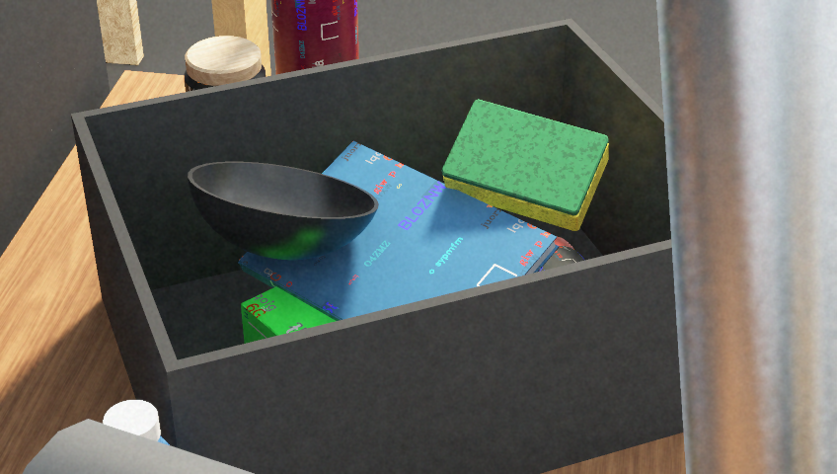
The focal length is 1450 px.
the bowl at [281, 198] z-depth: 1.070 metres
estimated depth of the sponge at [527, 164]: 1.030 metres
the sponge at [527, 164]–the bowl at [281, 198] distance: 0.184 metres
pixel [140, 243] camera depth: 1.124 metres
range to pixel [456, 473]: 0.961 metres
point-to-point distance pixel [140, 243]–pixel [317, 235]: 0.217 metres
